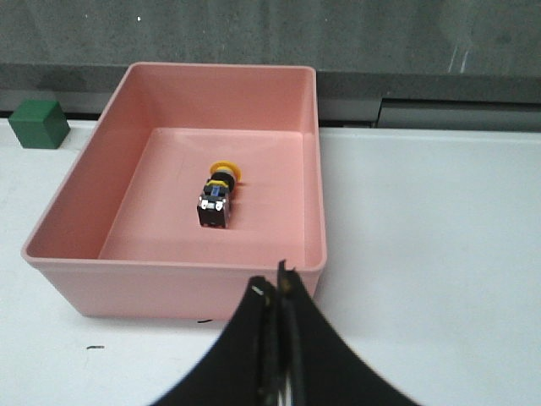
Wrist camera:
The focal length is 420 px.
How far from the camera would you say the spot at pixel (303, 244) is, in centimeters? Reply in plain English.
The depth of the spot at pixel (303, 244) is 45.5 cm.

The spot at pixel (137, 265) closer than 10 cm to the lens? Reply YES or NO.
NO.

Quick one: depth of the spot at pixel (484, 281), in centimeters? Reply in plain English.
The spot at pixel (484, 281) lies at roughly 42.7 cm from the camera.

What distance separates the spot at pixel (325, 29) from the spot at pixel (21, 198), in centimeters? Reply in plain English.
In the real scene, the spot at pixel (325, 29) and the spot at pixel (21, 198) are separated by 48.0 cm, point to point.

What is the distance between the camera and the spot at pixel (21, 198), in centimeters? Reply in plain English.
The spot at pixel (21, 198) is at a depth of 50.9 cm.

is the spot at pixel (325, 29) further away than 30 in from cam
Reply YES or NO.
NO.

